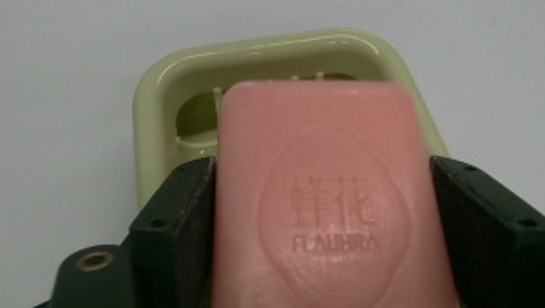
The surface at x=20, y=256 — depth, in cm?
12.5 cm
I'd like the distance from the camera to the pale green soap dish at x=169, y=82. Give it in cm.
11.9 cm
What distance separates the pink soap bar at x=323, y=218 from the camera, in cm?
7.3 cm
